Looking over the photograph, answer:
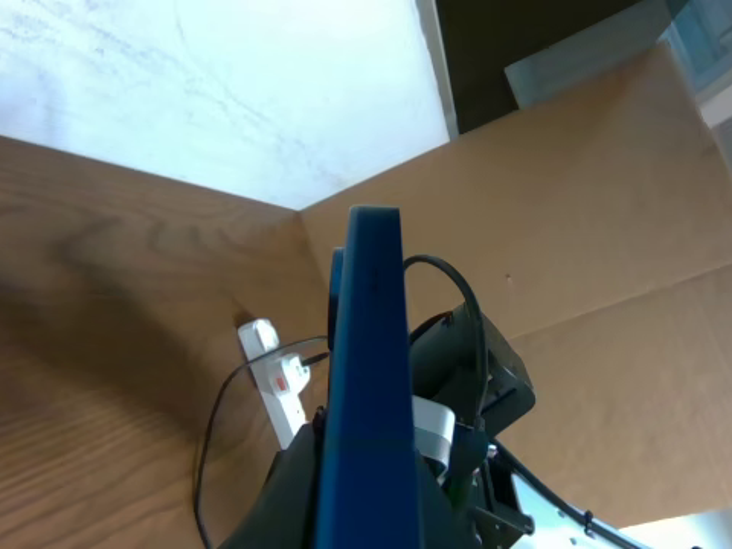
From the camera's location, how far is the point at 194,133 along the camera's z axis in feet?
1.782

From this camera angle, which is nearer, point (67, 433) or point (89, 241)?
point (67, 433)

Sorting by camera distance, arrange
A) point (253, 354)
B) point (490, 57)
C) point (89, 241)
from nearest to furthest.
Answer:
point (89, 241), point (253, 354), point (490, 57)

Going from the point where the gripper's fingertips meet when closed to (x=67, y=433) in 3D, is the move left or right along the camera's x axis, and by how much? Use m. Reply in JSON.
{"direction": "left", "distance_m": 0.221}

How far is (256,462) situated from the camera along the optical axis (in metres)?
0.584

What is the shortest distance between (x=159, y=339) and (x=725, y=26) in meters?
3.485

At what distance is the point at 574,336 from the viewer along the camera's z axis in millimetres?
933

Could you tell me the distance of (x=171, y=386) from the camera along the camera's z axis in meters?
0.494

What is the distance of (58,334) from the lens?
0.390 m

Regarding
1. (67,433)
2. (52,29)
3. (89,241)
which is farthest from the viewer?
(89,241)

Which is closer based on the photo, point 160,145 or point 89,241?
point 89,241

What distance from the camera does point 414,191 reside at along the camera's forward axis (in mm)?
1017

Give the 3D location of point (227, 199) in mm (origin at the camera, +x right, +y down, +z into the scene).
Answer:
(-221, -121, 788)

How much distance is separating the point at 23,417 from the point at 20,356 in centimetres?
4.5

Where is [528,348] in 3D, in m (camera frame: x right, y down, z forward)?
(0.312, 0.142, 0.958)

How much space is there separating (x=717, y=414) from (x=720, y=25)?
2.896 m

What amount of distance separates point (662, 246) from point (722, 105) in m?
2.387

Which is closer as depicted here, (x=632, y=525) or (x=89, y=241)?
(x=89, y=241)

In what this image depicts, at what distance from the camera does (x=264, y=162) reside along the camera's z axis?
0.721 metres

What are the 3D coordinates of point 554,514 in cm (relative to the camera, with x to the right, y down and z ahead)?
(12.4, 15.9, 32.7)

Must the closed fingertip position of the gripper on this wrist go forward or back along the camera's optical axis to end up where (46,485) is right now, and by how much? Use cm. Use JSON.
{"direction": "forward", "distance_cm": 23.8}

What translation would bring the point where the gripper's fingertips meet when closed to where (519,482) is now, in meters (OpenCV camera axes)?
(0.107, 0.108, 0.243)

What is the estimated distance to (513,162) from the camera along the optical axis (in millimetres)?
952

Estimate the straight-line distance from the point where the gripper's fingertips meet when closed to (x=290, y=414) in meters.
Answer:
0.585

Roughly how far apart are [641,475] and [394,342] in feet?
3.364

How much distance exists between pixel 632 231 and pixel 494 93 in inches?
14.23

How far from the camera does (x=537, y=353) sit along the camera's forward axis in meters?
0.953
